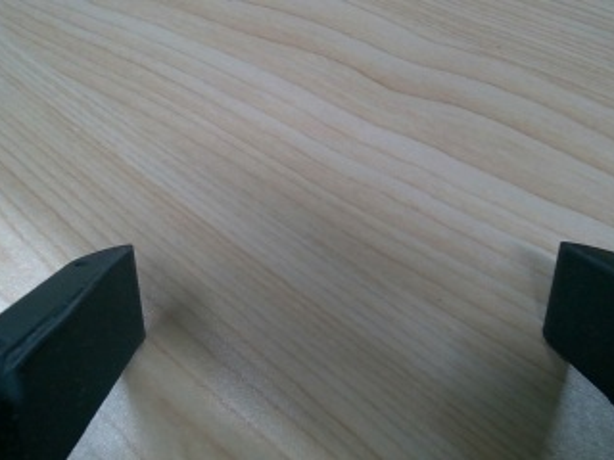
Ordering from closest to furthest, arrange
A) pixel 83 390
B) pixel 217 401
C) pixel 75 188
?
1. pixel 83 390
2. pixel 217 401
3. pixel 75 188

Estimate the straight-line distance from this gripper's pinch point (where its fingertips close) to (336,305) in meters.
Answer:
0.014

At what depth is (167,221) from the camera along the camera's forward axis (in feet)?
0.409

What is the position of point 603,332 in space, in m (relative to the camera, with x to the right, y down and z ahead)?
(0.054, 0.019, 0.077)

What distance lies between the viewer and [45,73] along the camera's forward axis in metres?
0.153

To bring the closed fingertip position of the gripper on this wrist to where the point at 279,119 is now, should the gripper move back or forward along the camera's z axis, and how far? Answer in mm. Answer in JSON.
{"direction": "forward", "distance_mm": 31}

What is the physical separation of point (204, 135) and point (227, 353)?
0.073 m

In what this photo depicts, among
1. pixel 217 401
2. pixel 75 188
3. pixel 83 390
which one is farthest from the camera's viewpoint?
pixel 75 188

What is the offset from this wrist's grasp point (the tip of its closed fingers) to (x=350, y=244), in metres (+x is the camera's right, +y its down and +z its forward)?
(0.005, -0.002, 0.009)

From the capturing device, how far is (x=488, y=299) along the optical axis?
114 millimetres

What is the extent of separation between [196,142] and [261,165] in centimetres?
2.4

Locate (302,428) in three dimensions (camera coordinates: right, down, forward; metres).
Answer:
(-0.001, 0.047, 0.099)

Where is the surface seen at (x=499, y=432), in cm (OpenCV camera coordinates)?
(4.6, 4.8, 9.9)

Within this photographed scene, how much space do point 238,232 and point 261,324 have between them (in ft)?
0.094

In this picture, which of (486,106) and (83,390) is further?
(486,106)

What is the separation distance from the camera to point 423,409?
10.2 cm

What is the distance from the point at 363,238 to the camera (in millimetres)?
123

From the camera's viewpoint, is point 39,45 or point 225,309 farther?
point 39,45

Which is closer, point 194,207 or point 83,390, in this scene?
point 83,390

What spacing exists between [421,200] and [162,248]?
0.079 m

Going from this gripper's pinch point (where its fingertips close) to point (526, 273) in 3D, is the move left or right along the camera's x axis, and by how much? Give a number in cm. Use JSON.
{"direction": "right", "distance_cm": 5.4}

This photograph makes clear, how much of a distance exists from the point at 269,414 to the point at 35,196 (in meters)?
0.098

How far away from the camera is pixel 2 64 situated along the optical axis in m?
0.155

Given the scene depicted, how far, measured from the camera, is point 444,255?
0.120 metres

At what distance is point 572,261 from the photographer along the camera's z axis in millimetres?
83

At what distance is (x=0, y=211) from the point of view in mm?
126

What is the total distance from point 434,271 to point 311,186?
45 mm
